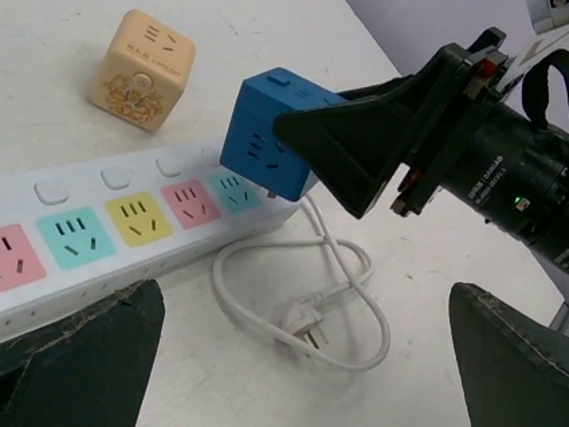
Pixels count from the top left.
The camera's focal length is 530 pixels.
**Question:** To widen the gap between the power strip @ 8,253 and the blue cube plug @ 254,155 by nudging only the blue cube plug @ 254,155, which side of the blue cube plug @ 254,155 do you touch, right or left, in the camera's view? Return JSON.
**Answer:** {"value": "left"}

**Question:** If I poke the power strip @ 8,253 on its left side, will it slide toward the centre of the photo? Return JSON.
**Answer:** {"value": "yes"}

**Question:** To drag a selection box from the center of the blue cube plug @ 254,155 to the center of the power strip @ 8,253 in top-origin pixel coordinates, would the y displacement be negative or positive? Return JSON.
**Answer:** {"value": "positive"}

